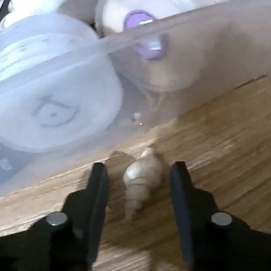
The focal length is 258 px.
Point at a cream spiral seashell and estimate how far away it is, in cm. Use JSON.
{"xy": [140, 182], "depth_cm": 11.4}
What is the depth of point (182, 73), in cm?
11.1
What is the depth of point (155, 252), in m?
0.106
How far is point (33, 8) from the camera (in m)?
0.115
